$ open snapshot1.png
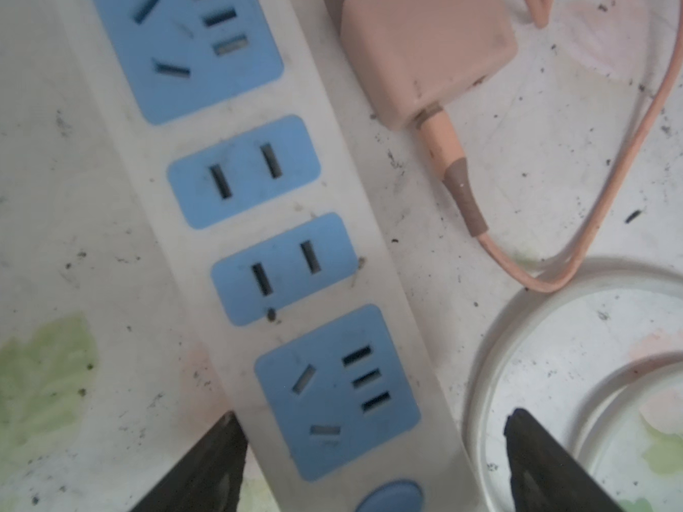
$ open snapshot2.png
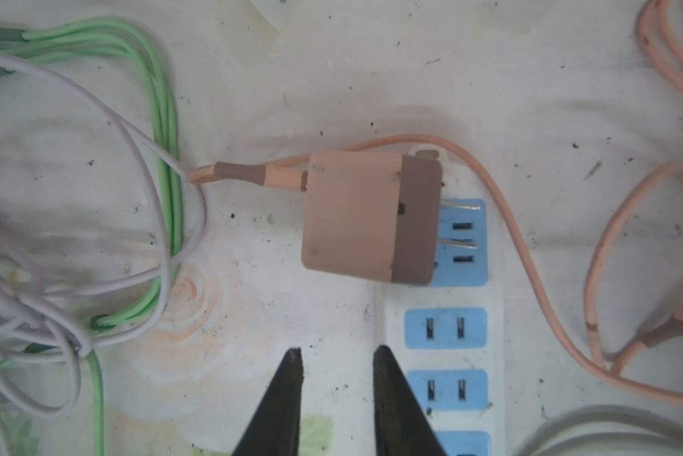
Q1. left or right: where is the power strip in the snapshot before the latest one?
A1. Left.

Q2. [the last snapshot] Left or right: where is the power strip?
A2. Right.

